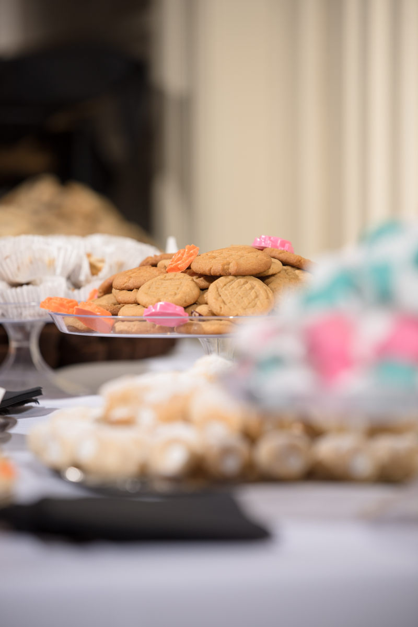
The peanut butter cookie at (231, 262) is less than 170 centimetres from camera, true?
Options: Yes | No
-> Yes
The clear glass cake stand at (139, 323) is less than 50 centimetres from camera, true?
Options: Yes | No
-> No
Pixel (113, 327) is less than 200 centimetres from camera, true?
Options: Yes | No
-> Yes
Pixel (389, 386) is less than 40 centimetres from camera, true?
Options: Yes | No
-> No
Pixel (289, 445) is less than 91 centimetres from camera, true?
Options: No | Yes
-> Yes
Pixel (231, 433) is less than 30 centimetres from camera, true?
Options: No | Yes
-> No
